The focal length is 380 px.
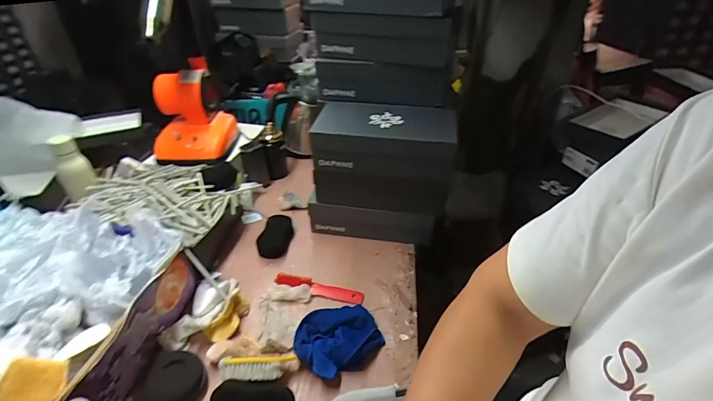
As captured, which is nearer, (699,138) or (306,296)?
(699,138)

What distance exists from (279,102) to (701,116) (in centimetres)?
97.7

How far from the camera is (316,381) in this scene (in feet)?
2.075

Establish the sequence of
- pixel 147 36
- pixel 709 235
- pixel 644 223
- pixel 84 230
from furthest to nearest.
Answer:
pixel 147 36 > pixel 84 230 > pixel 644 223 > pixel 709 235

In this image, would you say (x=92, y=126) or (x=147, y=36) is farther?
(x=92, y=126)

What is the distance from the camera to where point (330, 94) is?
0.858 meters

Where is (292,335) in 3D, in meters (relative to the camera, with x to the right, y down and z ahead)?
(-0.118, 0.249, 0.704)

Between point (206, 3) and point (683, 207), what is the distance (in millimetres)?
1484

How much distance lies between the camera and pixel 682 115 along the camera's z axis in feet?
0.739

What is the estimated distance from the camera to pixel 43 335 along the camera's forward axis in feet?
1.825

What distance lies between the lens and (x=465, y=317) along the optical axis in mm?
343

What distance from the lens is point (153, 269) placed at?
2.131 ft

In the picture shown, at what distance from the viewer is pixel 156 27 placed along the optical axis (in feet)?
2.494

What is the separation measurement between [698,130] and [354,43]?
0.681m

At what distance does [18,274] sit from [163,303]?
0.216m

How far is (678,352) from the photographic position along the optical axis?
0.657 ft

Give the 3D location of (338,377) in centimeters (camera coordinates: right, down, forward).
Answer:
(-3.0, 29.7, 63.8)

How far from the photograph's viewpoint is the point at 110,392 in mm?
559

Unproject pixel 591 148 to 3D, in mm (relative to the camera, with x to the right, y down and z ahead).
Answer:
(652, -144, 1055)

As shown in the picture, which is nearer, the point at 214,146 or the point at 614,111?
the point at 214,146

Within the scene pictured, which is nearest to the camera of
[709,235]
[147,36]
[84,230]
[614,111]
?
[709,235]

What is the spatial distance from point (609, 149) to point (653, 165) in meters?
0.983

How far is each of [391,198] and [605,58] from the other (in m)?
1.035
